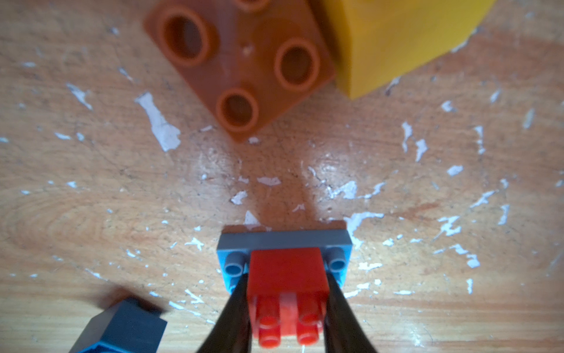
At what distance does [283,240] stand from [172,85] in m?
0.073

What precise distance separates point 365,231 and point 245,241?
0.060 metres

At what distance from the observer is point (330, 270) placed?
9.2cm

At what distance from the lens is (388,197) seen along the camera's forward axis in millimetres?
90

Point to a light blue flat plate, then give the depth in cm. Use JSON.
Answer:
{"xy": [283, 241], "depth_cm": 9.3}

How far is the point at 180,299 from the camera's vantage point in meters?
0.122

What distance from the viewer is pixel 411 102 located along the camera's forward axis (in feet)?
0.229

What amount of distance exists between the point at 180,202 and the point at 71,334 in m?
0.146

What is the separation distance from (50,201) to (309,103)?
0.370ft

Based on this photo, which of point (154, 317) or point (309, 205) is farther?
point (154, 317)

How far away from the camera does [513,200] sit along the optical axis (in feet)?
0.314

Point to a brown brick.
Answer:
(241,61)

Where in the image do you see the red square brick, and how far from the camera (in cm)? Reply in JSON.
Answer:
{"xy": [288, 281], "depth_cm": 7.8}

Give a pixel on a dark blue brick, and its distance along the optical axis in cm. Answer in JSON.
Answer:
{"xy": [122, 326], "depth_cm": 10.7}

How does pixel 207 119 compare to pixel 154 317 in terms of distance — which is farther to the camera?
pixel 154 317

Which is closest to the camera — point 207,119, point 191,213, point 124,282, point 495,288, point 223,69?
point 223,69

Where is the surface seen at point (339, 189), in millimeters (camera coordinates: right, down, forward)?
(24, 8, 87)

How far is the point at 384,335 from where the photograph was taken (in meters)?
0.162

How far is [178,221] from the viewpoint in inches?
3.59

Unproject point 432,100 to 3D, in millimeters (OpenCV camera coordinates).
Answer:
(52, -23, 70)

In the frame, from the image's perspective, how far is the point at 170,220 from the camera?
0.091 m
